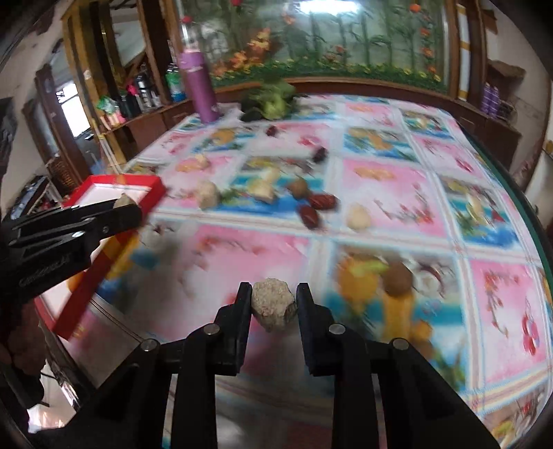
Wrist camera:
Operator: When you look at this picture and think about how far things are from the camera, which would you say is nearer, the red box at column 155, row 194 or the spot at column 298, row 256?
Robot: The spot at column 298, row 256
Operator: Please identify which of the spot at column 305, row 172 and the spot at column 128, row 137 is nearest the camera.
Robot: The spot at column 305, row 172
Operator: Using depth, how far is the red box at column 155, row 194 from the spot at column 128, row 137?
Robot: Around 210.7 cm
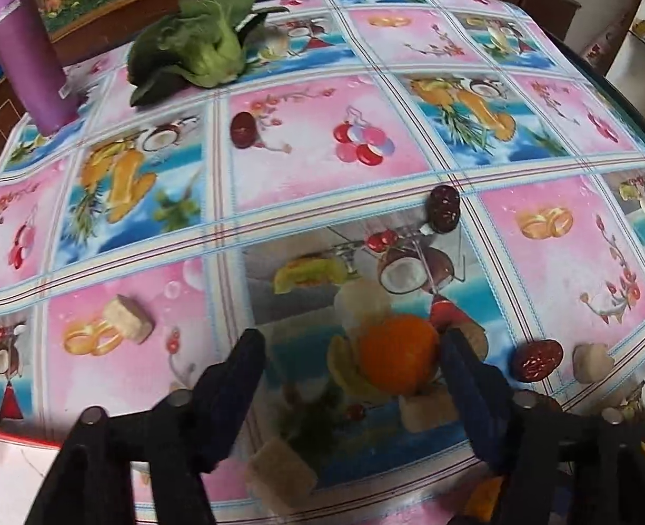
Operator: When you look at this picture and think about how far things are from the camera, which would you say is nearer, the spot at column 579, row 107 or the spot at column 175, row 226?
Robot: The spot at column 175, row 226
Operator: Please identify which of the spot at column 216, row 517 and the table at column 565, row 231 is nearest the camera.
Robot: The spot at column 216, row 517
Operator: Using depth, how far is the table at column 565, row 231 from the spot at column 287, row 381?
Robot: Around 19.5 cm
